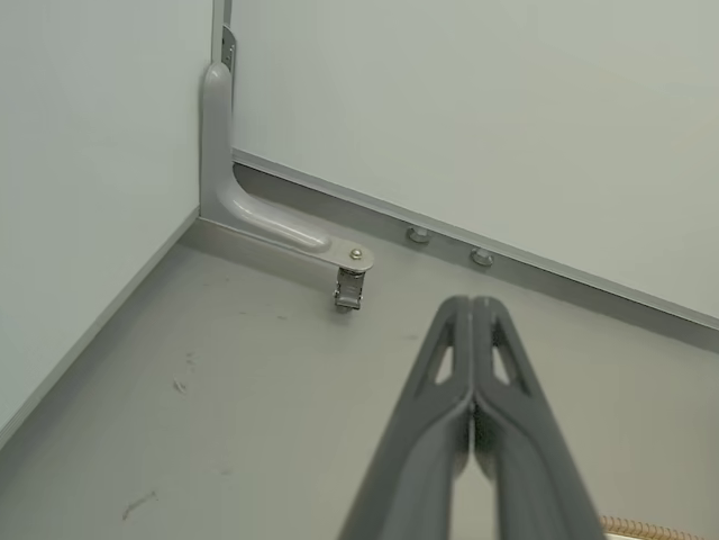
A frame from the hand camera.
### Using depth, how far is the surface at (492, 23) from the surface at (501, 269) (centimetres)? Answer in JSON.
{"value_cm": 35.4}

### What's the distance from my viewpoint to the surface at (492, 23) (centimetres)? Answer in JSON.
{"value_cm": 53.7}

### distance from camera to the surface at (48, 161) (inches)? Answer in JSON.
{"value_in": 14.2}

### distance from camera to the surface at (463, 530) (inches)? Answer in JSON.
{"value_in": 19.5}

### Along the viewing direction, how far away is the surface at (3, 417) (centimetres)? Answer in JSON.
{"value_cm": 40.6}

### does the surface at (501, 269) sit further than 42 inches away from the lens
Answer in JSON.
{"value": false}

